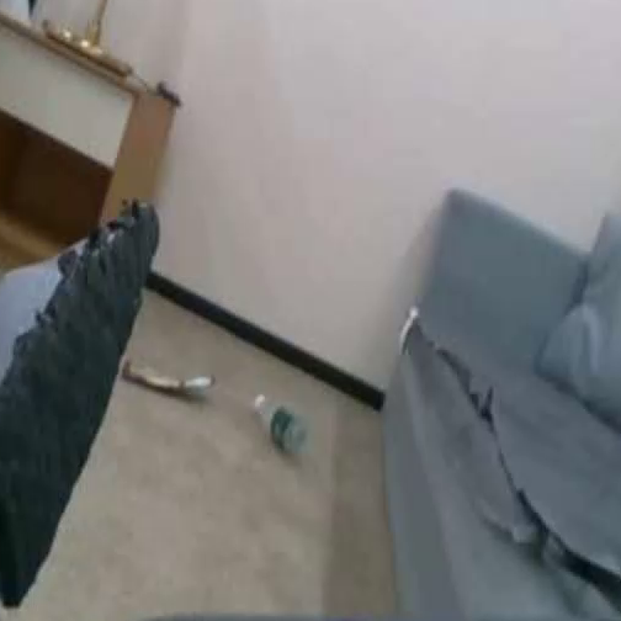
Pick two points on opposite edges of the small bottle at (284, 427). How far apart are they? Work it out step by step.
Real span ≈ 15.7 cm
Opposite edges: (256, 399), (302, 445)
Apparent span = √((302 - 256)² + (445 - 399)²) = 65 px
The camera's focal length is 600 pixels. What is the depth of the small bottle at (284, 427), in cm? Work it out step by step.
Distance from the camera = focal length · real span / apparent span = 600 · 15.7 / 65 = 144.9 cm
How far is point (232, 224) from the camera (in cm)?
190.2
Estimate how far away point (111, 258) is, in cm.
9.7
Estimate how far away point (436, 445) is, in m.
0.95
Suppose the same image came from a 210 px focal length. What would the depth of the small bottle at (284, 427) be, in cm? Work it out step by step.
Distance from the camera = focal length · real span / apparent span = 210 · 15.7 / 65 = 50.7 cm
